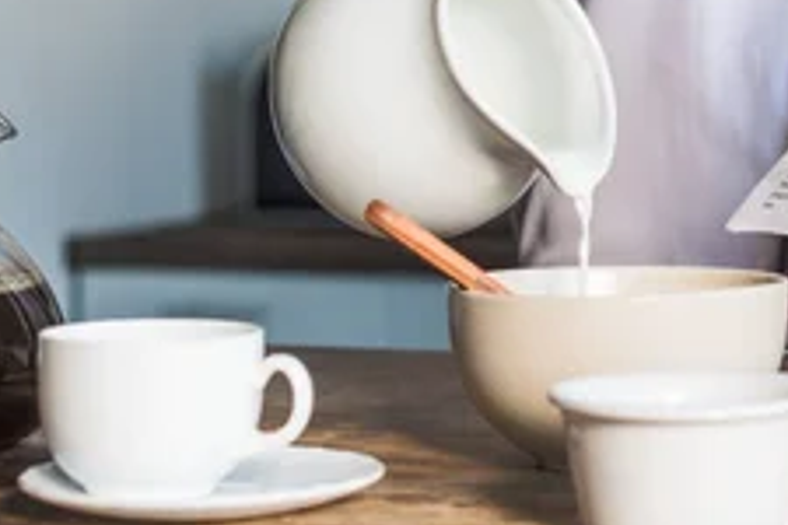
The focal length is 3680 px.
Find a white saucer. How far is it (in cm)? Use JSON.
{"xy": [229, 495], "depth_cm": 146.0}
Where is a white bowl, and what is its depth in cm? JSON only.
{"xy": [604, 337], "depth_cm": 149.7}
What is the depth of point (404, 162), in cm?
155.2
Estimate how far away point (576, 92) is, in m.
1.603
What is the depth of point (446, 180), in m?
1.560
